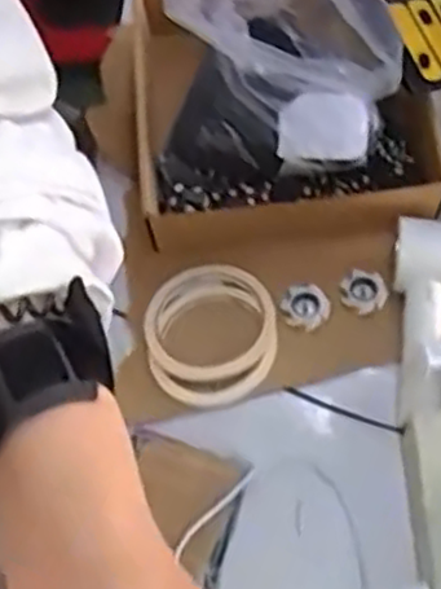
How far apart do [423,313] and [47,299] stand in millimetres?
379

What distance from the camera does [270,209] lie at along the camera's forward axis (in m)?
0.628

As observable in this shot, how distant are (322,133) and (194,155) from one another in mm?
136

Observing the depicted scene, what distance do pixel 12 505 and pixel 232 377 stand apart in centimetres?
33.4

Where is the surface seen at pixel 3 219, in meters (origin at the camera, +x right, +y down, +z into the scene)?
(-0.082, -0.030, 0.328)

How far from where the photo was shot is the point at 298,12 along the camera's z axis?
66.8cm

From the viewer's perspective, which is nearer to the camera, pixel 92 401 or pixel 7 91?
pixel 92 401

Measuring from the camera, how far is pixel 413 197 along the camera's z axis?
0.598 m

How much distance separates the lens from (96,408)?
30.6 centimetres

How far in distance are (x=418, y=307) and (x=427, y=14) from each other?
233mm

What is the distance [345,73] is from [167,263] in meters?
0.206

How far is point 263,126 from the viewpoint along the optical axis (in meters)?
0.648

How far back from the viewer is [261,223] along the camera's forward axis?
0.636 metres

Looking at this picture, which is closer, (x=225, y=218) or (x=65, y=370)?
(x=65, y=370)

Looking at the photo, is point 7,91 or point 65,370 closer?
point 65,370

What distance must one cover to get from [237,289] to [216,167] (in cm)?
11.2

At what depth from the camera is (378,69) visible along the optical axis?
0.589 metres

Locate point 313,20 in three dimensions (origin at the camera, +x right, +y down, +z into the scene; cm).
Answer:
(7.7, -23.1, 67.0)

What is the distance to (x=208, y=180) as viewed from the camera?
2.336 feet

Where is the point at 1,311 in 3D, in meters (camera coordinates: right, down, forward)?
(-0.077, 0.004, 0.317)

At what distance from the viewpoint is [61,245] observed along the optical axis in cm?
34.0

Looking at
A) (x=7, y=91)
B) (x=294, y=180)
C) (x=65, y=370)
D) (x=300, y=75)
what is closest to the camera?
(x=65, y=370)

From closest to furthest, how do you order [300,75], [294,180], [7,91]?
[7,91] → [300,75] → [294,180]
